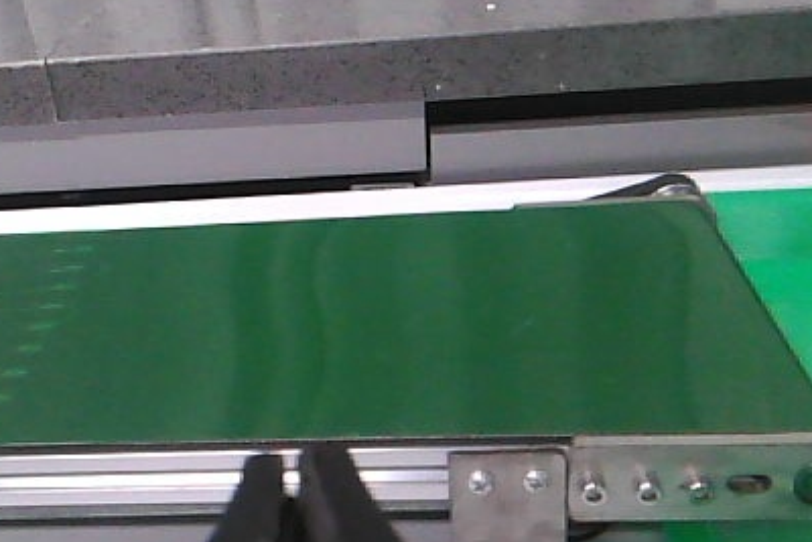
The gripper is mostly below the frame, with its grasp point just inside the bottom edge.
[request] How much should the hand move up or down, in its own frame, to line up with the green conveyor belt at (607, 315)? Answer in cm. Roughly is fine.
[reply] Down: 7 centimeters
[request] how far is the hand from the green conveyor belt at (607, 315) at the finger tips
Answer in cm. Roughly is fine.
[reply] Approx. 25 centimeters
